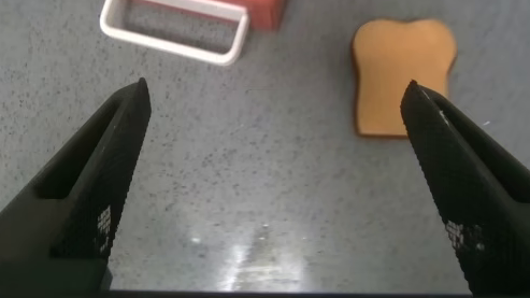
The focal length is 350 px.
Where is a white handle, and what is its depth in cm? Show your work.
Position in the image: (206, 6)
Edge pixels: (103, 7), (244, 38)
Size in the image = sqrt((244 - 103)^2 + (38 - 7)^2) = 144 px
True size: about 14.9 cm
Depth = focal length * true size / size in the image = 350 * 14.9 / 144 = 36.2 cm
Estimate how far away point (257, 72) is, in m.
0.372
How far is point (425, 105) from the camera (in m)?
0.108
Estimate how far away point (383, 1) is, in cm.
36.7
